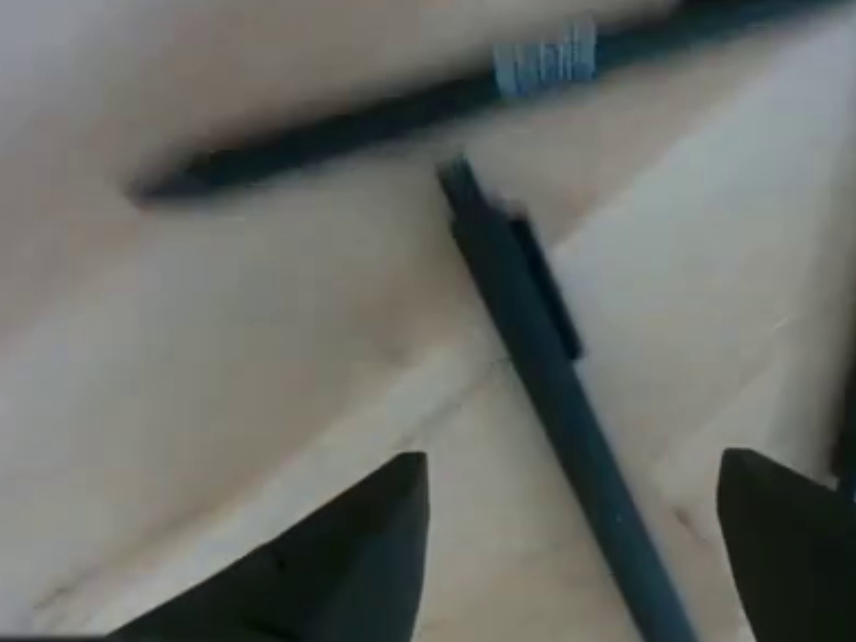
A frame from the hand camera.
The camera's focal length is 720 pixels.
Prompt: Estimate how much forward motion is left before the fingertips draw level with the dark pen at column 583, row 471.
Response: 31mm

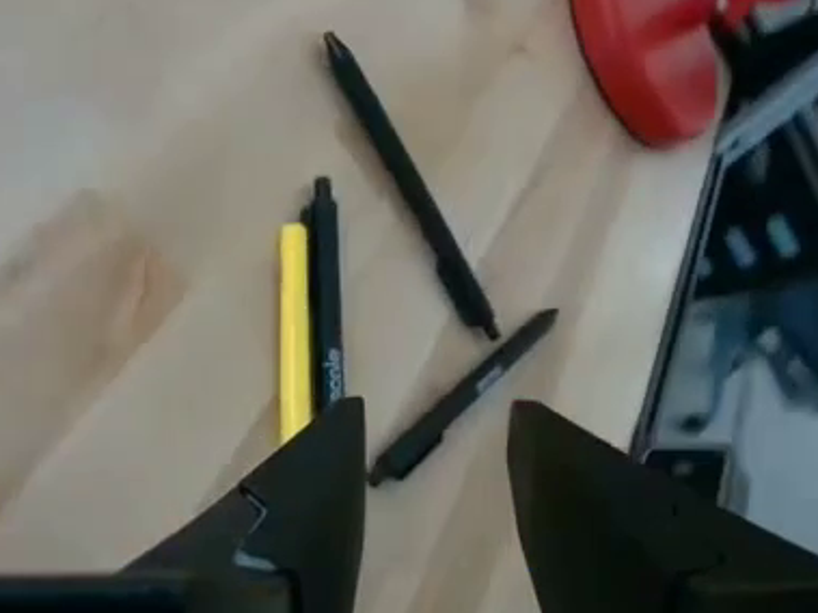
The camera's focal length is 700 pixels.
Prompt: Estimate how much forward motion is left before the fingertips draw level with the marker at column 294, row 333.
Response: 119mm

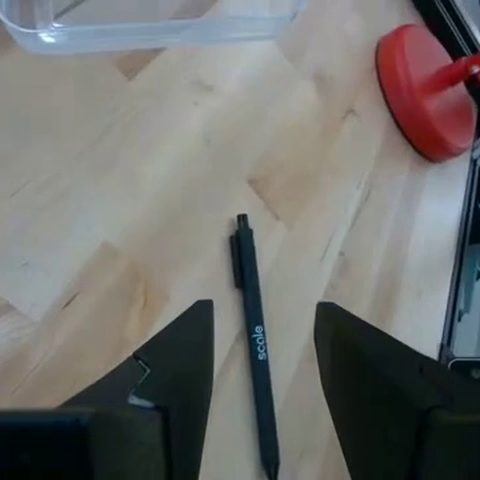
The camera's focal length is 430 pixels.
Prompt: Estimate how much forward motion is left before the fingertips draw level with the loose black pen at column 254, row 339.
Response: 104mm

